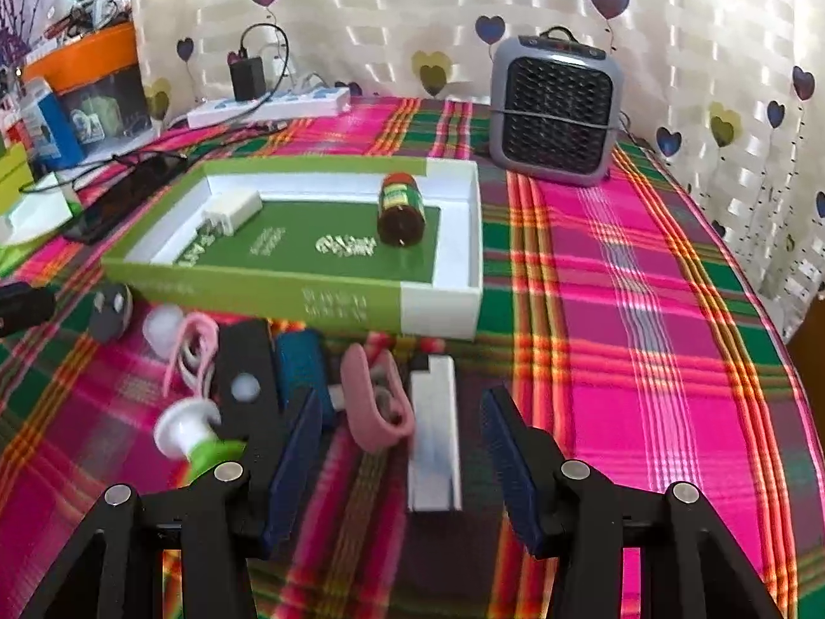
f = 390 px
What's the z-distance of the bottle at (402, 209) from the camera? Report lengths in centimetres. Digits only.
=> 23.6
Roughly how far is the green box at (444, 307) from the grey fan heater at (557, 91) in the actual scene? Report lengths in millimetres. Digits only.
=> 227
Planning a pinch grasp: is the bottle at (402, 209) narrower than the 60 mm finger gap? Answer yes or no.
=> Yes
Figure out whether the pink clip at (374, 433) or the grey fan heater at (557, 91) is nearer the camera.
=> pink clip
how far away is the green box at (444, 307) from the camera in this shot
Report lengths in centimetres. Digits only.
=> 18.3
